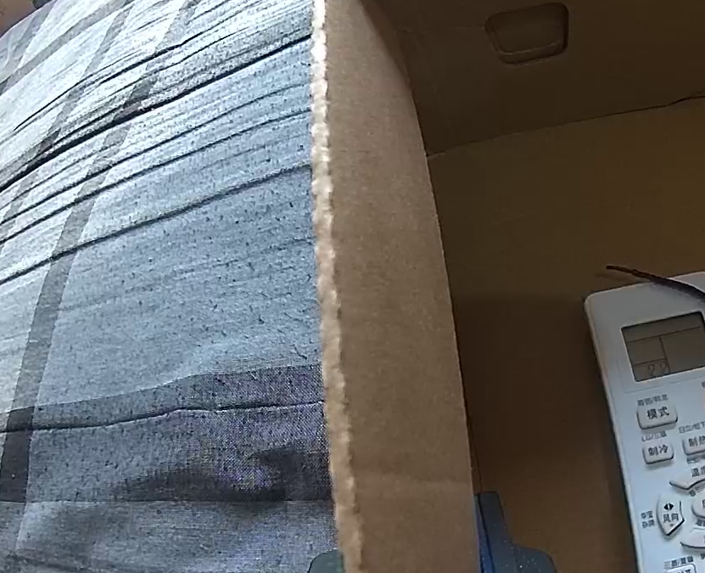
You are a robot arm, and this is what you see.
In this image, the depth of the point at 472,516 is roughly 3.3 in.
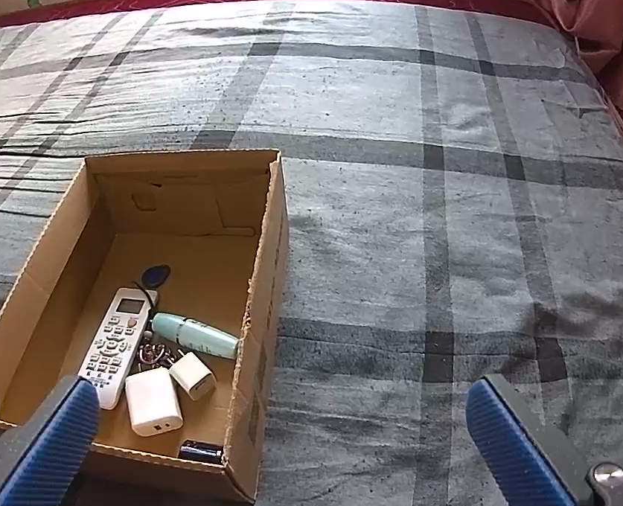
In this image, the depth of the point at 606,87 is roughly 47.0 in.
